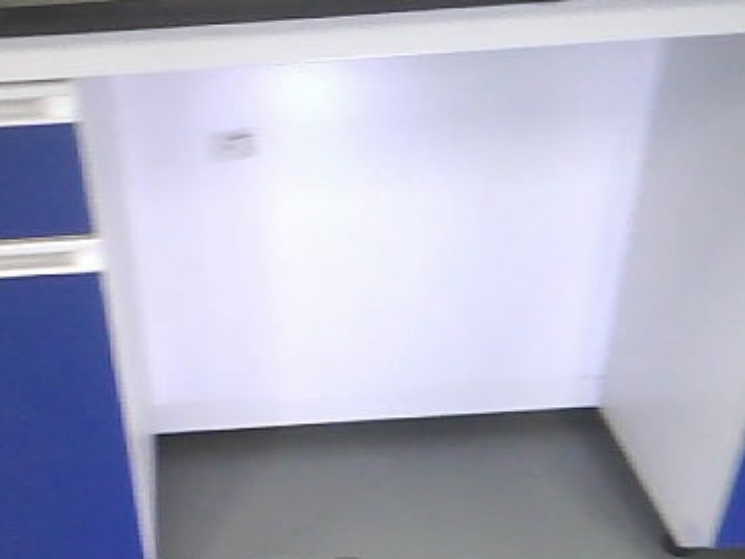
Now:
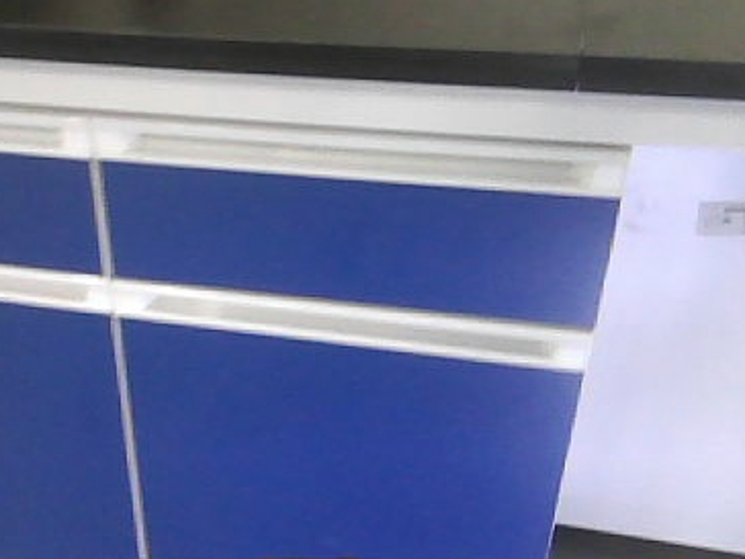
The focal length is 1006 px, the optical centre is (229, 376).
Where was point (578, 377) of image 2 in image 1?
[102, 277]
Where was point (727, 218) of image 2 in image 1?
[231, 145]
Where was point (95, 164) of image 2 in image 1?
out of view
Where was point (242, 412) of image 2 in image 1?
out of view
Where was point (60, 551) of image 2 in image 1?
out of view
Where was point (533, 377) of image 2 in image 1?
[66, 284]
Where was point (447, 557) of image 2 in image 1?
[47, 460]
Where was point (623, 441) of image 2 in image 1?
[207, 348]
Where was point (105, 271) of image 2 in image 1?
out of view
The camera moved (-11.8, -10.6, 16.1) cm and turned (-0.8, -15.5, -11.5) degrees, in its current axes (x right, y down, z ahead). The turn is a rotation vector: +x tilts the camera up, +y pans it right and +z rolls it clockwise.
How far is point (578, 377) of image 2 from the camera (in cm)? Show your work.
In image 1: (102, 277)
Lens distortion: small
Corrected for the turn = (102, 277) rotated by (0.8, 15.5, 11.5) degrees = (398, 266)
Disparity in x = 398 - 578 = -180 px
Pixels from centre = 398 - 229 = 169 px
Depth = (focal length * move right - pixels from centre * move ahead) / disparity = (1006 * (-11.8) - 169 * 16.1) / (-180) = (-11870.8 - 2720.9) / (-180) = -14591.7 / (-180) = 81.1 cm
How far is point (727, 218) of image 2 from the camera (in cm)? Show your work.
In image 1: (231, 145)
Lens distortion: small
Corrected for the turn = (231, 145) rotated by (0.8, 15.5, 11.5) degrees = (560, 153)
Disparity in x = 560 - 727 = -167 px
Pixels from centre = 560 - 229 = 331 px
Depth = (focal length * move right - pixels from centre * move ahead) / disparity = (1006 * (-11.8) - 331 * 16.1) / (-167) = (-11870.8 - 5329.1) / (-167) = -17199.9 / (-167) = 103.0 cm
